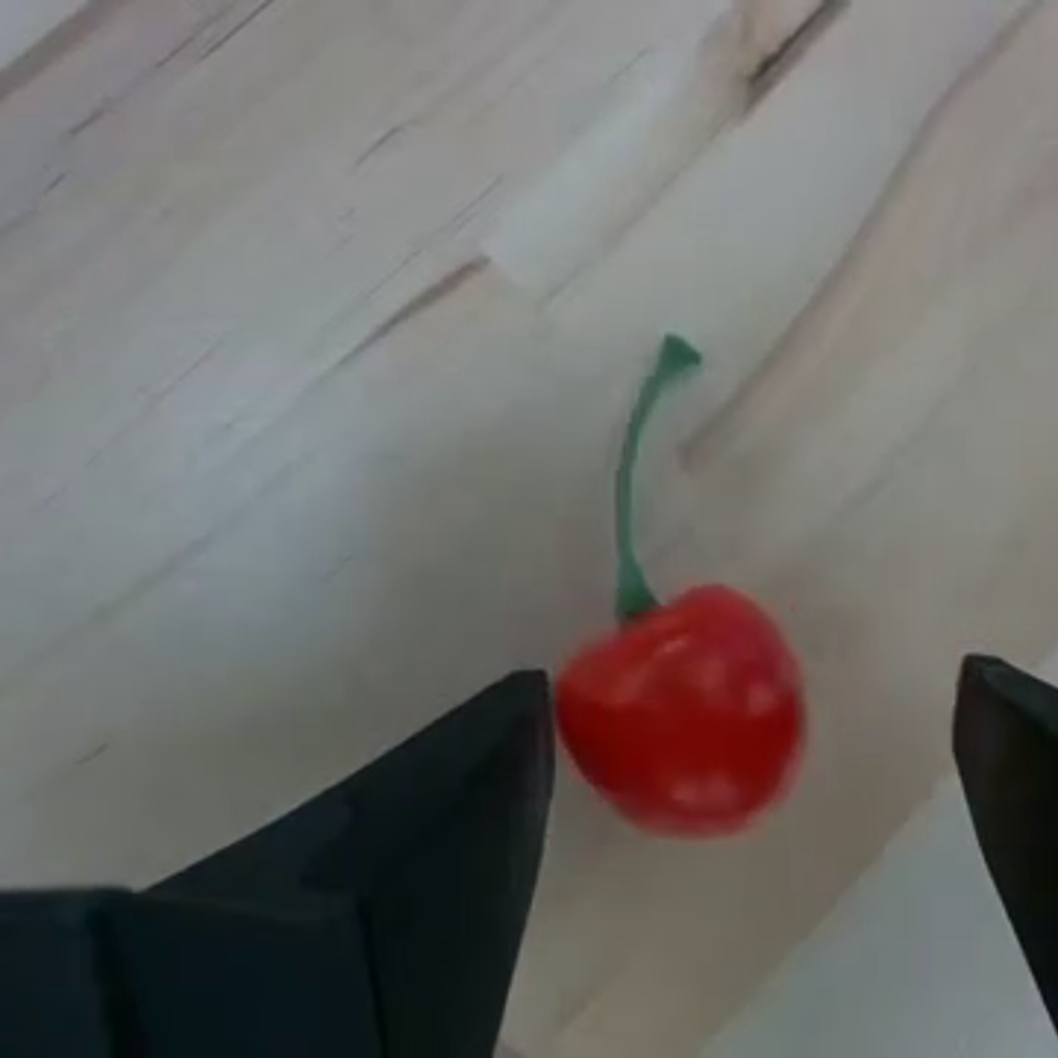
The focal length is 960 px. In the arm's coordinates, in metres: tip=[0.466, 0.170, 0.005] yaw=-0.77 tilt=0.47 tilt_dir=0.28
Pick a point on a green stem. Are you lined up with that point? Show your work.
Green stem: at (627, 512)
Where the gripper would land: (746, 705)
Gap right in the picture ≈ -0.014 m
Gap up in the picture ≈ 0.023 m
Picture right, in the arm's axes = (cos(yaw), sin(yaw)) = (cos(-0.77), sin(-0.77)) = (0.718, -0.696)
Picture up, in the arm's axes = (-sin(yaw), cos(yaw)) = (0.696, 0.718)
Move = gap right · picture right + gap up · picture up = -0.014 · (0.718, -0.696) + 0.023 · (0.696, 0.718) = (0.006, 0.026) m
Goal = tip + move = (0.466, 0.170) + (0.006, 0.026) = (0.472, 0.196) m
Length of the move = √(0.006² + 0.026²) = 0.027 m
Lined up (within 0.02 m)? 0.027 ≥ 0.02, so no
